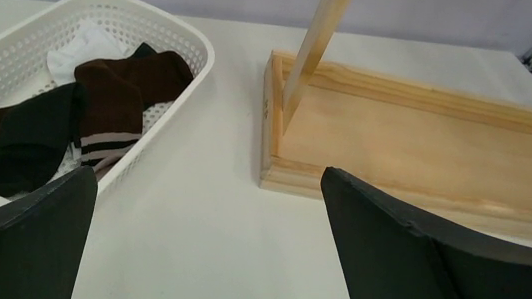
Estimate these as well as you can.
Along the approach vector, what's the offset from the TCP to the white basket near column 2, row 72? The white basket near column 2, row 72: 11.5 in.
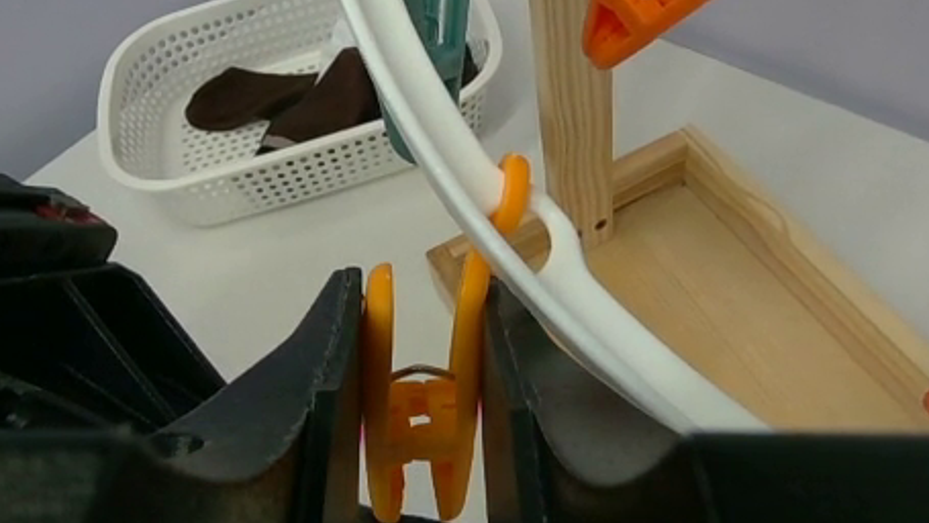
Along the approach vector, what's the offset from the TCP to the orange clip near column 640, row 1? The orange clip near column 640, row 1: 2.4 in.
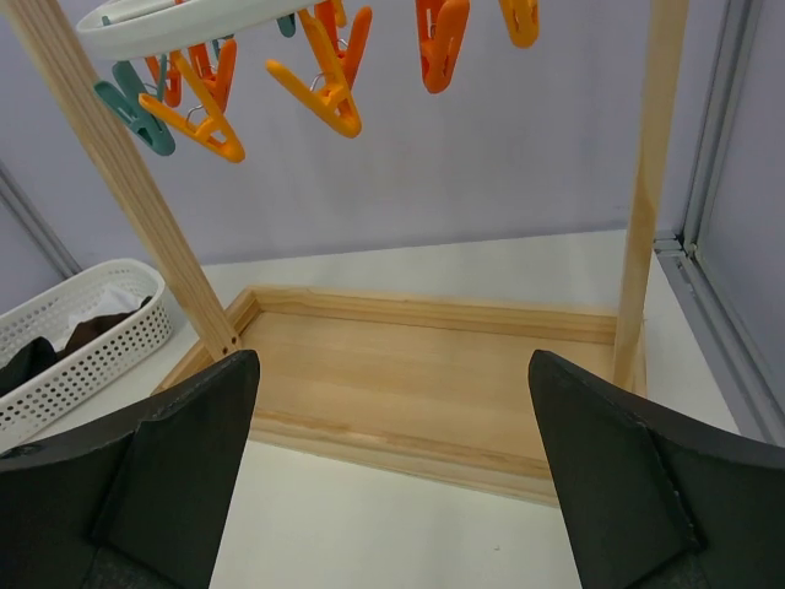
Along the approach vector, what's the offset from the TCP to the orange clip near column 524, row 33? The orange clip near column 524, row 33: 7.8 in.
